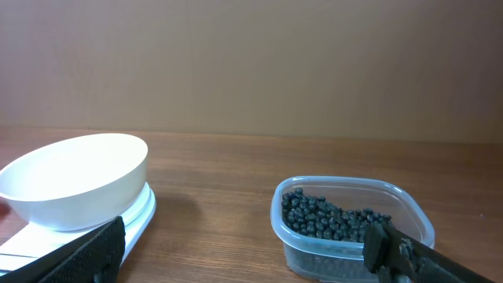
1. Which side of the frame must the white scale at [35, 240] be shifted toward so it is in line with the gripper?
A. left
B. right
B. right
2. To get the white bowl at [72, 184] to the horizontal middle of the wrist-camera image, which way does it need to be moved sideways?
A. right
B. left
A. right
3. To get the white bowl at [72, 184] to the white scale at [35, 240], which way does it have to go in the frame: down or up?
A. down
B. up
A. down
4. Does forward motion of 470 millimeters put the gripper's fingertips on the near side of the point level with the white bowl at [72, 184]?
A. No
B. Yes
A. No
